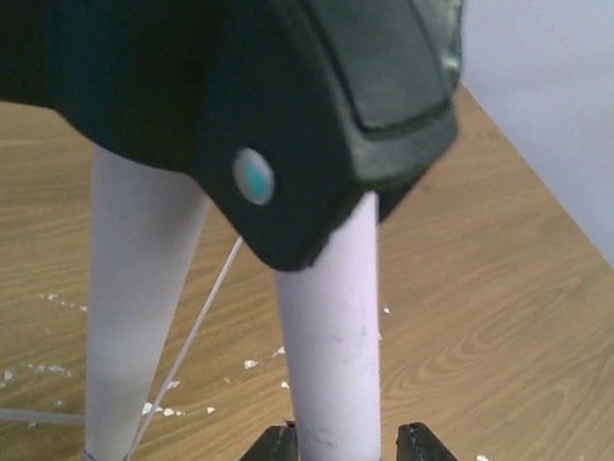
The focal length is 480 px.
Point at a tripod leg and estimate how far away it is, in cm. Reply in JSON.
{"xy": [327, 301], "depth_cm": 5.5}
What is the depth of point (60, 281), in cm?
27.8
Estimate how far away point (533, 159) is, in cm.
63.5
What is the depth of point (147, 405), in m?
0.264
